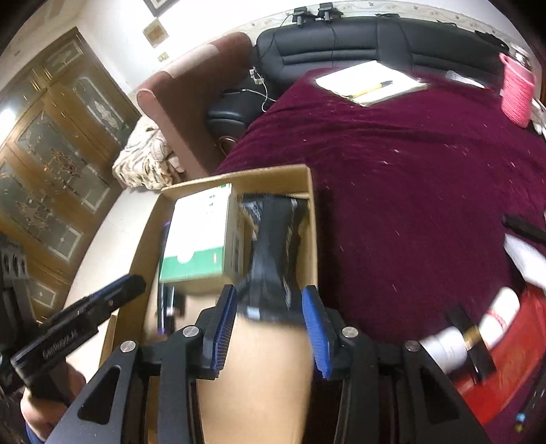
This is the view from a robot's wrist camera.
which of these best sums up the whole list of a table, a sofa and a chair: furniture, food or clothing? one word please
furniture
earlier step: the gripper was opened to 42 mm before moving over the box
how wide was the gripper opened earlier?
it was opened to 42 mm.
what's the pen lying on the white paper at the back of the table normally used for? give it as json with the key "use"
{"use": "writing"}
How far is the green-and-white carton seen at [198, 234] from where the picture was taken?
19.3 centimeters
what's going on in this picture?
a gripper is held over an open cardboard box with a few items in it, beside a dark patterned tablecloth with more objects on it and a black sofa behind.
